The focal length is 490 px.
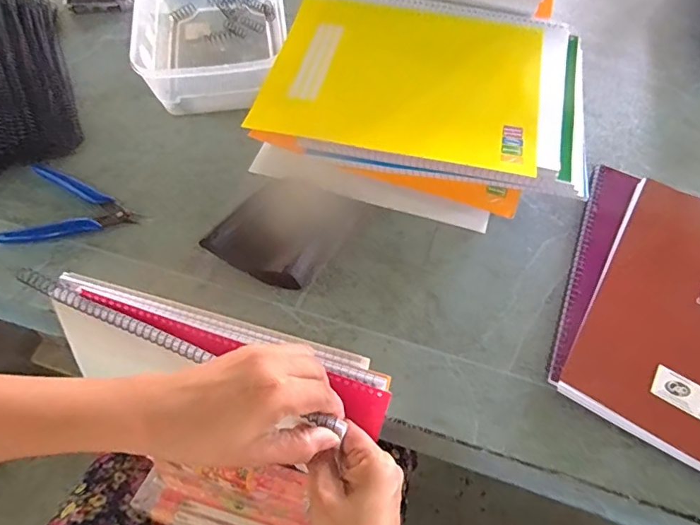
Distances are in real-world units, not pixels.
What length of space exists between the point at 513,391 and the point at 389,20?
37.8 cm

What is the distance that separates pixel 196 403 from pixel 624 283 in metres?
0.366

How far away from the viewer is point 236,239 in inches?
17.16

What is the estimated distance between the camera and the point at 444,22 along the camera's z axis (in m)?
0.495

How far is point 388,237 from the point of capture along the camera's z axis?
457 millimetres

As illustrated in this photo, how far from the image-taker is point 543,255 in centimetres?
45.1

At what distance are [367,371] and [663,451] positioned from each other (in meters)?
0.231

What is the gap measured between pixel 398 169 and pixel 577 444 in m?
0.265

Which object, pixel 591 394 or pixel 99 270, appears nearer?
pixel 591 394

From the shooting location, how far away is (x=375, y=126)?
430mm

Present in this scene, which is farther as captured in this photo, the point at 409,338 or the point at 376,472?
the point at 409,338

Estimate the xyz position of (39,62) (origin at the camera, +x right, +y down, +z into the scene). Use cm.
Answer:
(-34.3, -22.2, 55.8)

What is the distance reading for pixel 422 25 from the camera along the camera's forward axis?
0.490m

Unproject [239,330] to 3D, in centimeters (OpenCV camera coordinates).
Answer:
(-8.3, 5.1, 37.6)

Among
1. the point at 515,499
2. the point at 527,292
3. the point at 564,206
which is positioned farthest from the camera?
the point at 515,499

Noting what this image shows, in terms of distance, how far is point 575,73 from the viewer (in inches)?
18.48

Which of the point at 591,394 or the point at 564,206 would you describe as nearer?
the point at 591,394

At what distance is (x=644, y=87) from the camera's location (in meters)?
0.553

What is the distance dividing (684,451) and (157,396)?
1.220ft

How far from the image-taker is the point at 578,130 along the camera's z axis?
1.442 feet

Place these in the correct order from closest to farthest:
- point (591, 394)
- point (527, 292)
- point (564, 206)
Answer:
point (591, 394) → point (527, 292) → point (564, 206)

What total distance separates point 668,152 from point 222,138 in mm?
484

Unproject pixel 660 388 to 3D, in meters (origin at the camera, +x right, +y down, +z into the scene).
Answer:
(0.248, 0.101, 0.375)
